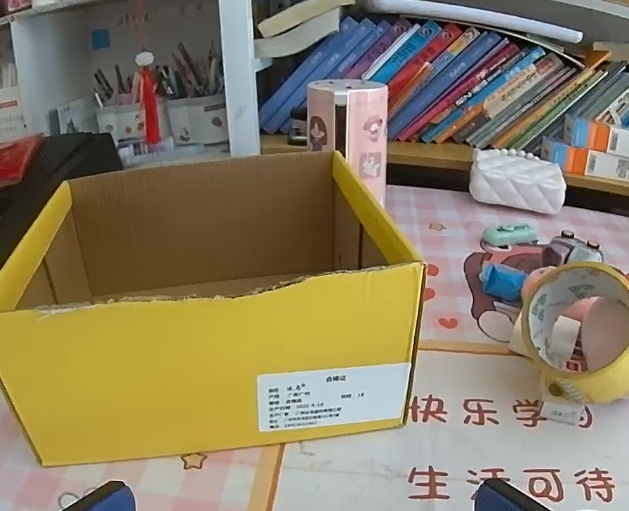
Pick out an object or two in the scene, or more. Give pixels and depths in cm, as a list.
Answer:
- open yellow cardboard box [200,359]: 26.6 cm

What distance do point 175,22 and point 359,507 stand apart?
0.95 metres

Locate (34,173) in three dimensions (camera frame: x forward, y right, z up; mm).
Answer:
(684, -402, 135)

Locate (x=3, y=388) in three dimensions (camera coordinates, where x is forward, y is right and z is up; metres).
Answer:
(0.251, -0.176, -0.067)

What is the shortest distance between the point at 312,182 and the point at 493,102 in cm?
42.4

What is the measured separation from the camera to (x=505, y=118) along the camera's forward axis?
0.75 meters

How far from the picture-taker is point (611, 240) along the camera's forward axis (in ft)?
1.95

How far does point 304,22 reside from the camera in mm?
690

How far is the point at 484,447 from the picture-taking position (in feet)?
0.99

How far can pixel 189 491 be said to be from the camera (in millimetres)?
271

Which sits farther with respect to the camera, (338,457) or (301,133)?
(301,133)

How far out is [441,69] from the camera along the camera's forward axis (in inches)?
28.58

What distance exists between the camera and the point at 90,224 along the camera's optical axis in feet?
1.42

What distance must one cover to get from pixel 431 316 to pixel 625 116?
0.55 metres

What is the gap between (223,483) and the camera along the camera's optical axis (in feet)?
0.91

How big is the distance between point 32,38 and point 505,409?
93.2cm

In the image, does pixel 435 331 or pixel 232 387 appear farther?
pixel 435 331

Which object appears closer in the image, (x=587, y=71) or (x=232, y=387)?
(x=232, y=387)
